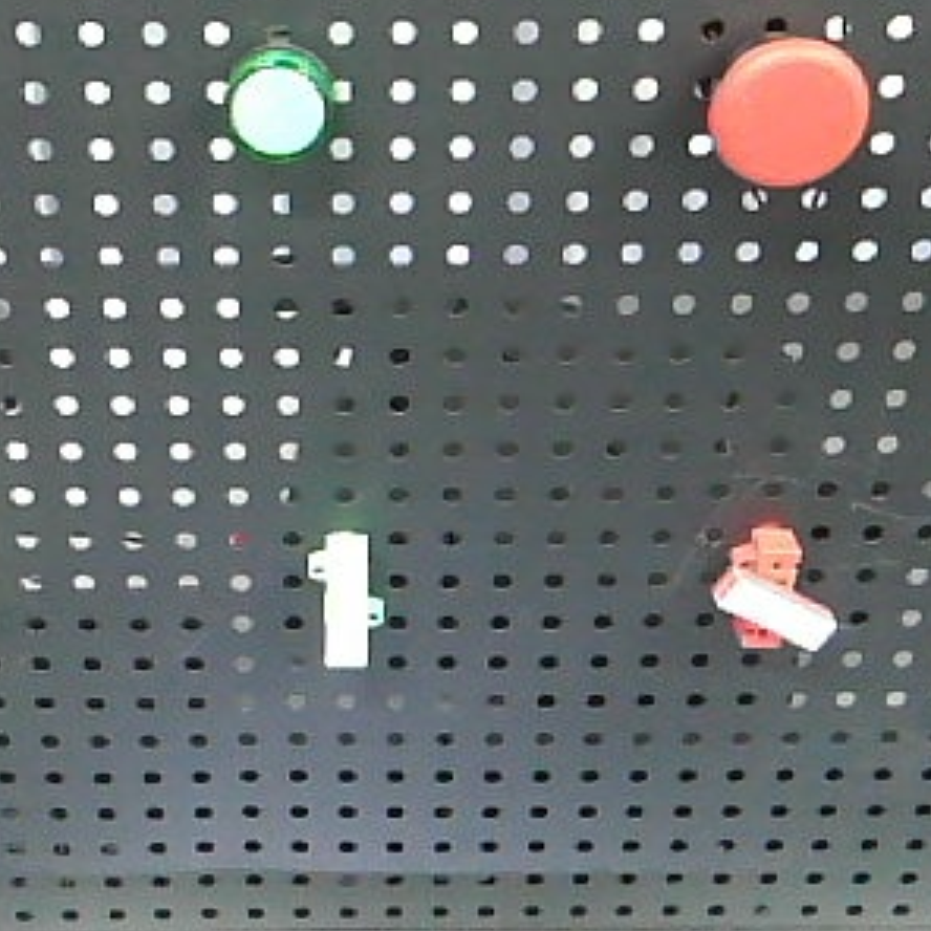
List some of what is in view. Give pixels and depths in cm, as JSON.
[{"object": "green round push button", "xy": [281, 105], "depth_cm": 38.9}]
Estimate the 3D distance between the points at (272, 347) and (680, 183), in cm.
12.1
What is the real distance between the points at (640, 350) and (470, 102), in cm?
8.7
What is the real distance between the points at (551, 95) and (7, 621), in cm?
23.3
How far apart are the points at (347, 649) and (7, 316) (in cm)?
14.0
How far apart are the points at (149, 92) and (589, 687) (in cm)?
23.3
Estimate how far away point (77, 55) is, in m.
0.39
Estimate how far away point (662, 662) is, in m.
0.48
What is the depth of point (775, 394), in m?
0.44
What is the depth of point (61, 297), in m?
0.43
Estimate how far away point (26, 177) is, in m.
0.41
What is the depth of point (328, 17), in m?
0.39
